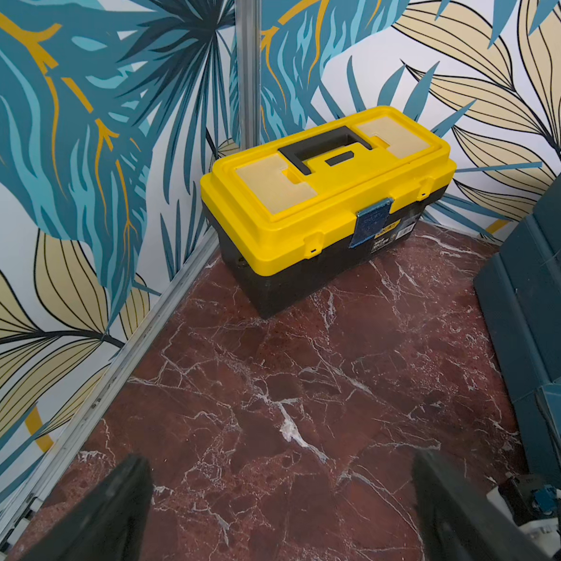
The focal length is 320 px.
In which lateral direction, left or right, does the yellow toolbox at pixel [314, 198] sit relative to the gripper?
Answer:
Right, as far as I can tell.
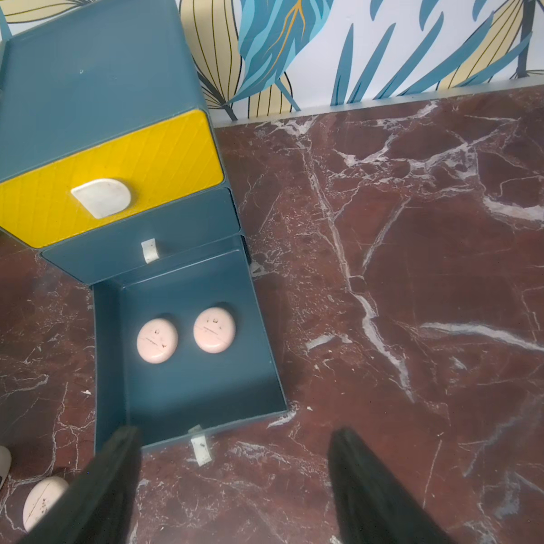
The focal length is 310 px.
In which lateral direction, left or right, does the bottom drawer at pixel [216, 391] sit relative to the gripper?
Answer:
Left, as far as I can tell.
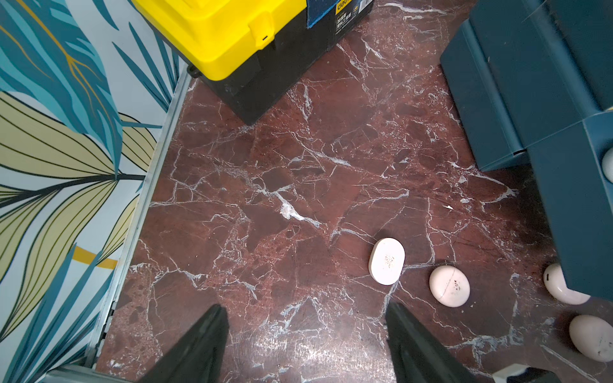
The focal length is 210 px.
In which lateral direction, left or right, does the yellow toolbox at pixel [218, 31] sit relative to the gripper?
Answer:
Left, as far as I can tell.
